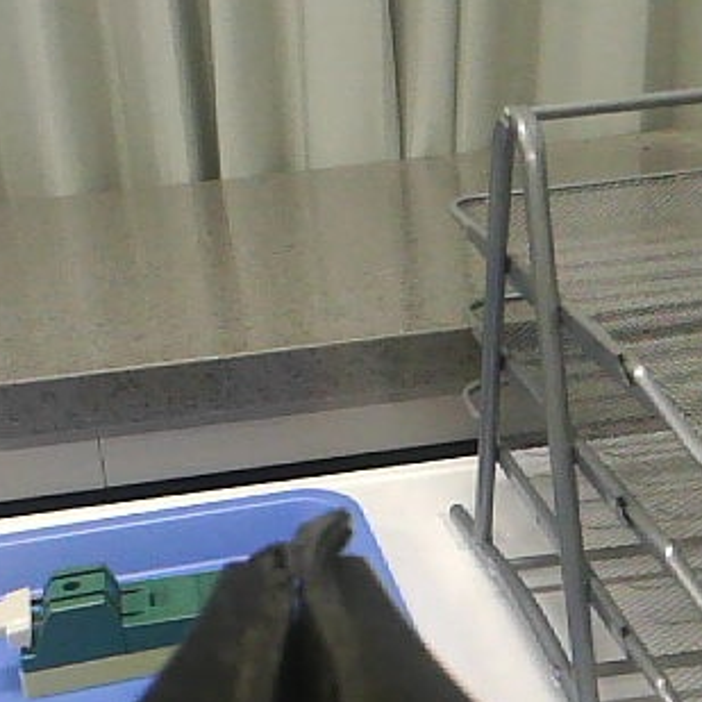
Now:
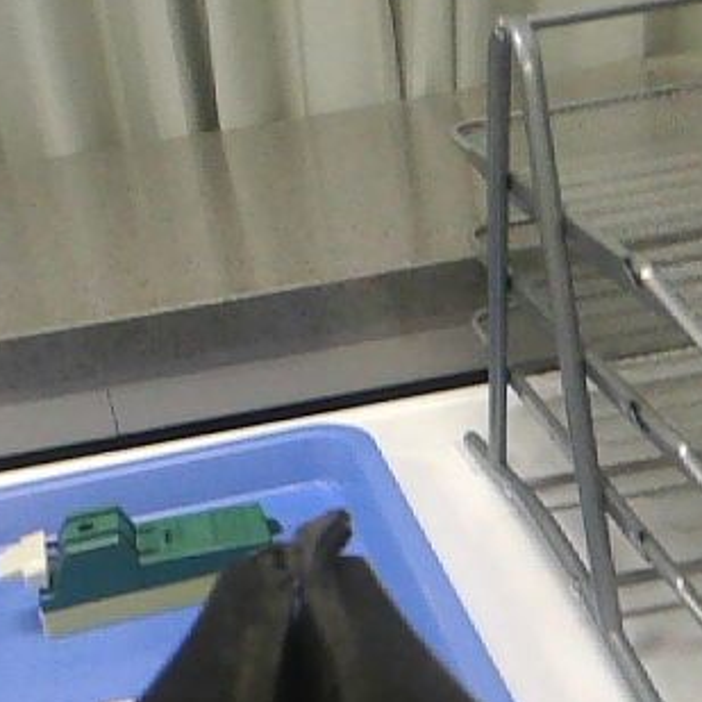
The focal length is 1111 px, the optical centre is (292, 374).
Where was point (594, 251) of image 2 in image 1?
[587, 341]
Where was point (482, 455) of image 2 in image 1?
[467, 529]
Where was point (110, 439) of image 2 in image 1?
[98, 493]
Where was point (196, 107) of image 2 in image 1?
[197, 152]
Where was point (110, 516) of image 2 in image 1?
[96, 576]
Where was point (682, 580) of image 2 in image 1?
[661, 678]
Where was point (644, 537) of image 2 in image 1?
[625, 631]
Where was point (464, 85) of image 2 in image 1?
[464, 149]
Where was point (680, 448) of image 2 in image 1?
[666, 549]
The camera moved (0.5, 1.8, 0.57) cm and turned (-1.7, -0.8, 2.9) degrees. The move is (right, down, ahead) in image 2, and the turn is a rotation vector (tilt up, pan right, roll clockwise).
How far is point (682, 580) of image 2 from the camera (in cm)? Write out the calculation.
Match in image 1: (661, 678)
Lens distortion: small
Corrected for the turn = (661, 678) rotated by (1.7, 0.8, -2.9) degrees = (690, 625)
Shift in y = 625 - 580 = 45 px
Pixels from centre = 625 - 374 = 251 px
Depth = (focal length * move down - pixels from centre * move ahead) / shift = (1111 * 1.8 - 251 * 0.57) / 45 = (1999.8 - 143.07) / 45 = 1856.73 / 45 = 41.3 cm
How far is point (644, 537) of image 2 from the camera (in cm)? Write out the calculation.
Match in image 1: (625, 631)
Lens distortion: small
Corrected for the turn = (625, 631) rotated by (1.7, 0.8, -2.9) degrees = (652, 580)
Shift in y = 580 - 537 = 43 px
Pixels from centre = 580 - 374 = 206 px
Depth = (focal length * move down - pixels from centre * move ahead) / shift = (1111 * 1.8 - 206 * 0.57) / 43 = (1999.8 - 117.42) / 43 = 1882.38 / 43 = 43.8 cm
